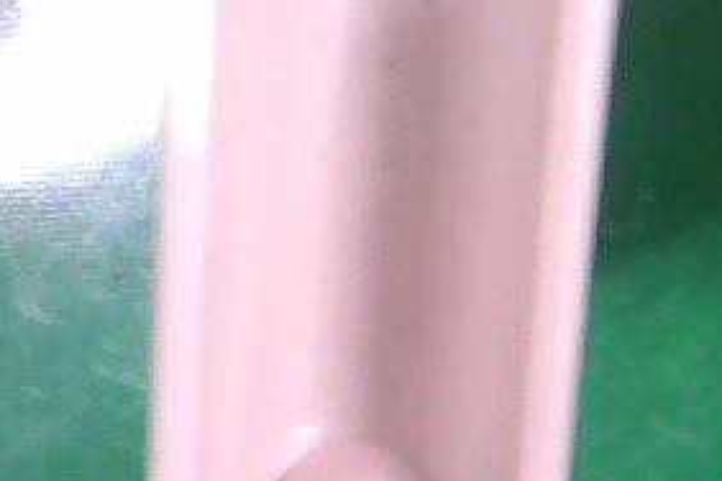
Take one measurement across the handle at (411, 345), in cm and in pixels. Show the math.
Real span ≈ 3.4 cm
Edge pixels: (157, 338), (579, 350)
Apparent span = √((579 − 157)² + (350 − 338)²) = 422 px
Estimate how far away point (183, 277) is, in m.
0.10
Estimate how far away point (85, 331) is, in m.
0.19
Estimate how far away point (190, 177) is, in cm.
9.7
